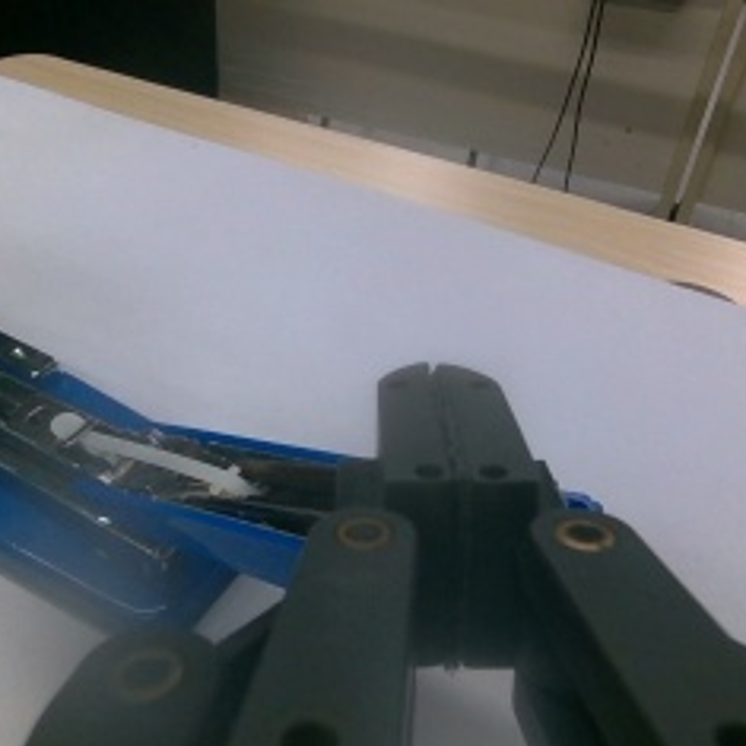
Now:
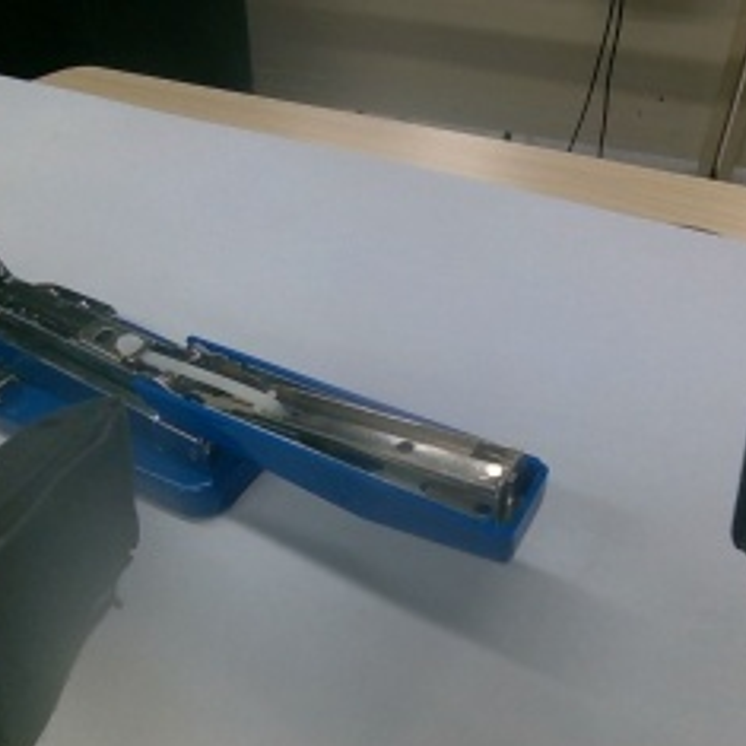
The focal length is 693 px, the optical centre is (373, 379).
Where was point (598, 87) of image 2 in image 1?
[569, 114]
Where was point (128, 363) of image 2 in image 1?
[66, 450]
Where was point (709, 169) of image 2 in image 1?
[671, 204]
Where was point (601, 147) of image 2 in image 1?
[567, 175]
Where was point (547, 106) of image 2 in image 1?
[516, 128]
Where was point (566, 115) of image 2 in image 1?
[535, 140]
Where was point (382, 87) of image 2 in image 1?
[350, 95]
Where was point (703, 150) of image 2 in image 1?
[665, 184]
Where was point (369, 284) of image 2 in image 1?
[355, 340]
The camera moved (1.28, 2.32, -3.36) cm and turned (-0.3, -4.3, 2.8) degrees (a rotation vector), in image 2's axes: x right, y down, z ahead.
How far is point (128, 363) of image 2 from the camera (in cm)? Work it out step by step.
Match in image 1: (66, 450)
Lens distortion: small
Corrected for the turn = (66, 450) rotated by (0.3, 4.3, -2.8) degrees = (130, 458)
Shift in y = 458 − 363 = 95 px
Pixels from centre = 458 − 379 = 79 px
Depth = (focal length × move down − pixels from centre × move ahead) ÷ shift = (693 × 2.32 − 79 × (-3.36)) ÷ 95 = (1607.76 − (-265.44)) ÷ 95 = 1873.2 ÷ 95 = 19.7 cm
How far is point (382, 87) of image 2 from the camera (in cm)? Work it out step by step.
Match in image 1: (350, 95)
Lens distortion: small
Corrected for the turn = (350, 95) rotated by (0.3, 4.3, -2.8) degrees = (388, 91)
Shift in x = 388 − 382 = 6 px, too small to triangulate
Estimated depth ≈ 151.2 cm
